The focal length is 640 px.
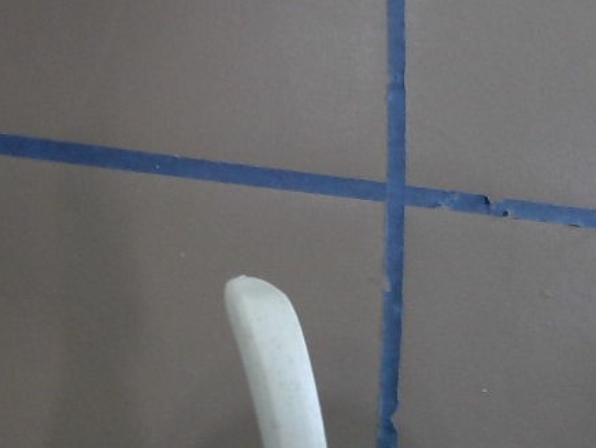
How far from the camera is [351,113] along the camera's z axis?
0.304 metres

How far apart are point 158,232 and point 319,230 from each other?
72mm

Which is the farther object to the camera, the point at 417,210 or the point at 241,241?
the point at 417,210

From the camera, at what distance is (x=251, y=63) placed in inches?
11.65

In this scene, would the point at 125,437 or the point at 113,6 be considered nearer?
the point at 125,437

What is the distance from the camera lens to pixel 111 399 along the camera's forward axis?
9.93 inches

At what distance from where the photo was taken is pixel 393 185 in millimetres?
302

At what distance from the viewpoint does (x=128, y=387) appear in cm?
25.5

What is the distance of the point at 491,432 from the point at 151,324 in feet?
0.514

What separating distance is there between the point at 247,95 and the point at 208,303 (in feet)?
0.318

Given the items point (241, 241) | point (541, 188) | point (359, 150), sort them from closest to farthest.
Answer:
point (241, 241)
point (359, 150)
point (541, 188)

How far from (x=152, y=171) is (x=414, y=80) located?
137mm

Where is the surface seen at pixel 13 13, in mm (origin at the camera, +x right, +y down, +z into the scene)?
(-126, -93, 272)

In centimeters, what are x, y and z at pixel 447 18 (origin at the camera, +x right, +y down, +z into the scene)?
(7.7, -10.6, 32.9)

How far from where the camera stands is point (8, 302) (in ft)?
0.818

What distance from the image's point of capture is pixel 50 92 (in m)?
0.270

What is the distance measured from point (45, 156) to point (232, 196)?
0.081 metres

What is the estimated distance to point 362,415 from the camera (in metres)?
0.277

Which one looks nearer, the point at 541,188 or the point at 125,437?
the point at 125,437

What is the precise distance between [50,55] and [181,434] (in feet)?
0.562

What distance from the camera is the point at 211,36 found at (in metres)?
0.294

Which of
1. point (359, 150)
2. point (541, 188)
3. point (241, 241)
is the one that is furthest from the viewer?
point (541, 188)

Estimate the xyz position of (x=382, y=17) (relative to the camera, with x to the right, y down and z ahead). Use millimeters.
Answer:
(43, -104, 319)
